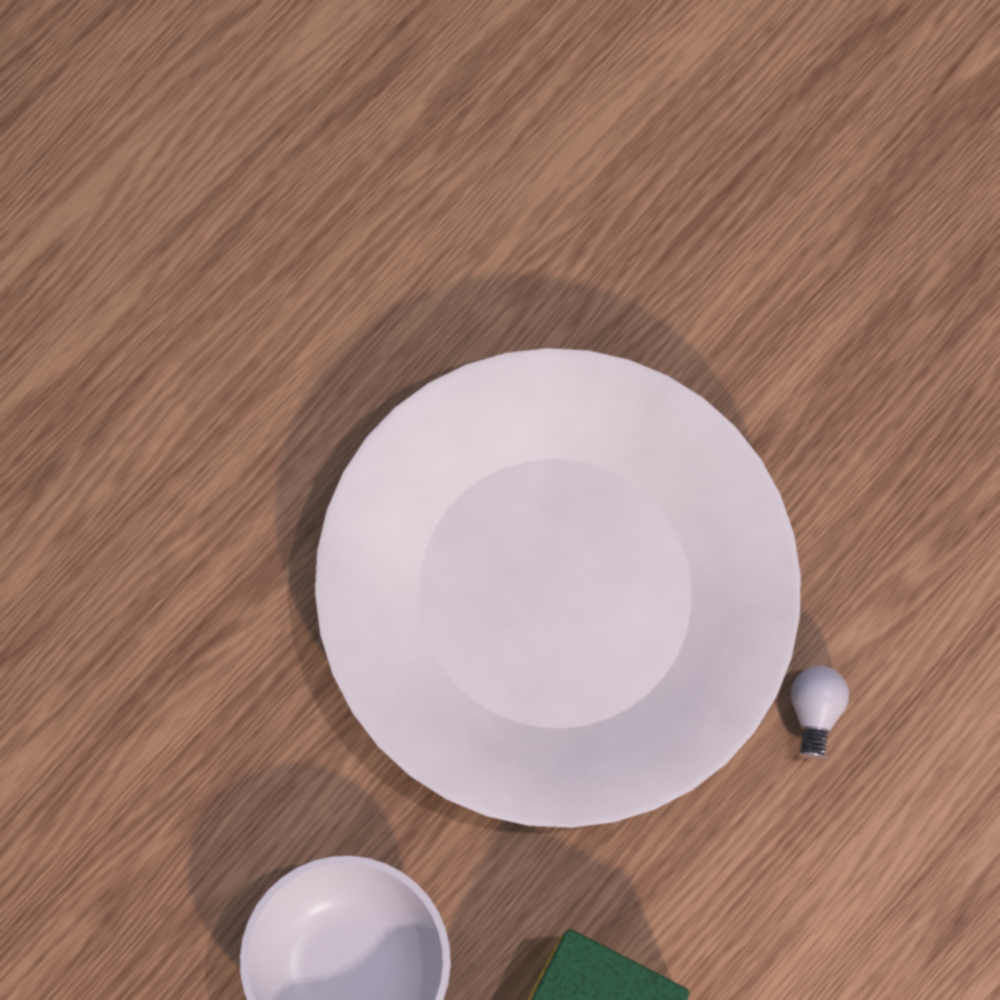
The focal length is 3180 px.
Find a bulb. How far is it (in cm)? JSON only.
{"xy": [818, 707], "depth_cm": 132.2}
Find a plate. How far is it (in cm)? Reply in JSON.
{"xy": [558, 587], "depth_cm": 134.4}
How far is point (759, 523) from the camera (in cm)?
134.1
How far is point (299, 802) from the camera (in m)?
1.322
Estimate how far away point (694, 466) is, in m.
1.350
